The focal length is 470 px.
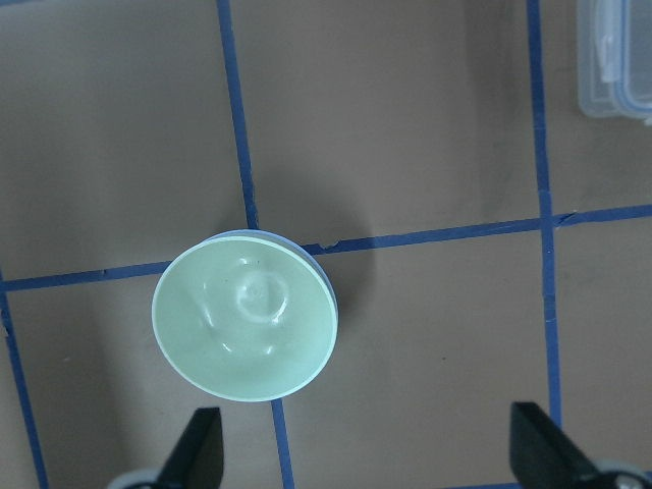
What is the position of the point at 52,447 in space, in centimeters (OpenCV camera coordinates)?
(-26.3, 19.3, 45.1)

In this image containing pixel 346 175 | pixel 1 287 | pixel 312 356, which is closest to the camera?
pixel 312 356

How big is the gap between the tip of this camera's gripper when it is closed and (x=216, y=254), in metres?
0.24

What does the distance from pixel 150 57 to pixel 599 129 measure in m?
0.37

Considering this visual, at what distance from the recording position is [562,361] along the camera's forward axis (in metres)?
0.41

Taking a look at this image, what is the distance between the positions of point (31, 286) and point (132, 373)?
0.12 m

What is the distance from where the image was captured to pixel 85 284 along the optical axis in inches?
16.69

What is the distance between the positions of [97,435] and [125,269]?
0.17 metres

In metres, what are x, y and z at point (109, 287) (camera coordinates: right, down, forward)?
(-0.195, 0.037, 0.423)

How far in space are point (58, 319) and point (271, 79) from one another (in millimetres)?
288

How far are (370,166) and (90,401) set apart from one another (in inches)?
13.27

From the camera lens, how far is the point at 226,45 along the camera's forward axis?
15.04 inches

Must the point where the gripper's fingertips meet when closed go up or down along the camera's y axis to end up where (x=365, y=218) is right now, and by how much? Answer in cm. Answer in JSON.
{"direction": "up", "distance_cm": 8.1}

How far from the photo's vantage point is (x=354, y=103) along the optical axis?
38.4 centimetres

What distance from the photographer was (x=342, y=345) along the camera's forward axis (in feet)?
1.38

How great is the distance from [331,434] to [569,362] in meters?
0.22

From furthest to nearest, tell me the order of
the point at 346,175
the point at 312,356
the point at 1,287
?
the point at 1,287
the point at 346,175
the point at 312,356

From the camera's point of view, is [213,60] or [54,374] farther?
[54,374]

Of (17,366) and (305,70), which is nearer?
(305,70)

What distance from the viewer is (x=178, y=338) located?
1.199 feet

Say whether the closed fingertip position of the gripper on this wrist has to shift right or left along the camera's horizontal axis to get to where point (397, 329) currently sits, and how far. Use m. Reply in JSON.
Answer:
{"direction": "right", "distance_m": 0.049}

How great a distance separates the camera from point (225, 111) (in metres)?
0.39

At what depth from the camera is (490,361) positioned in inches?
16.16

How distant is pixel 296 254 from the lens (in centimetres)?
33.2

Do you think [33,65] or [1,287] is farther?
[1,287]

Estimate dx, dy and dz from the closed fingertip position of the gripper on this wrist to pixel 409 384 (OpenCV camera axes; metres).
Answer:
(0.060, 0.065, 0.259)

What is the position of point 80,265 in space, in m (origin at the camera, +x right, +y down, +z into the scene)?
(-0.220, 0.017, 0.422)
